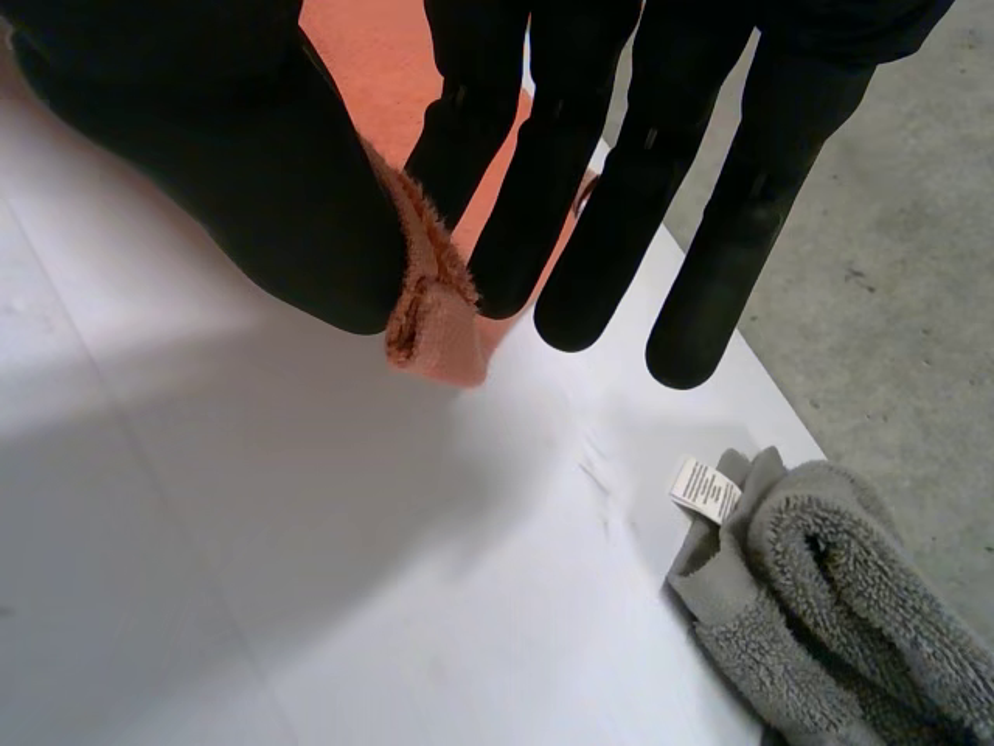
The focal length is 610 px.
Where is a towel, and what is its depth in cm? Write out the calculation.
Pixel: (809, 602)
Edge pixels: (736, 688), (911, 561)
Apparent size = sqrt((911 - 736)^2 + (688 - 561)^2) = 216 px
Physical size ≈ 7.8 cm
Depth = focal length * physical size / apparent size = 610 * 7.8 / 216 = 22.0 cm
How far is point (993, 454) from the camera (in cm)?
50.0
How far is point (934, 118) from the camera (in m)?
0.474
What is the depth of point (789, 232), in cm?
54.4
